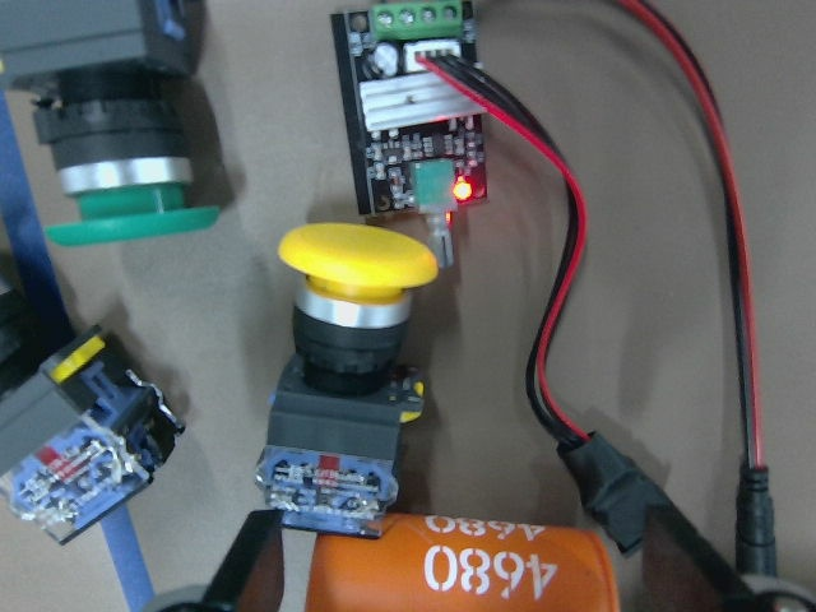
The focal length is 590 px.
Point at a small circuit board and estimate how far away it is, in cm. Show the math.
Location: (409, 120)
Opposite edges: (344, 113), (473, 102)
Span in pixels = sqrt((473 - 344)^2 + (113 - 102)^2) = 129 px
True span ≈ 3.2 cm
Depth = focal length * true span / span in pixels = 590 * 3.2 / 129 = 14.6 cm
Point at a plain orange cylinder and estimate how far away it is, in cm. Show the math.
Location: (431, 564)
Opposite edges: (313, 562), (610, 562)
Span in pixels = 610 - 313 = 297 px
True span ≈ 8.0 cm
Depth = focal length * true span / span in pixels = 590 * 8.0 / 297 = 15.9 cm
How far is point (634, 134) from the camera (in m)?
0.158
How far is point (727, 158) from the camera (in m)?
0.156
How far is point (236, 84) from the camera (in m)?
0.154
